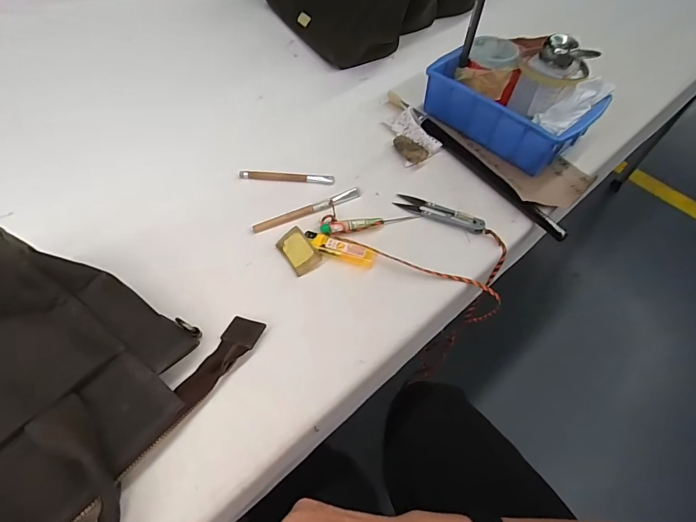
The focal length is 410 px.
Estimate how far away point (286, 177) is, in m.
0.479
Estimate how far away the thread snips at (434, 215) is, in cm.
45.7
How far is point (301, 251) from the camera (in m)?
0.412
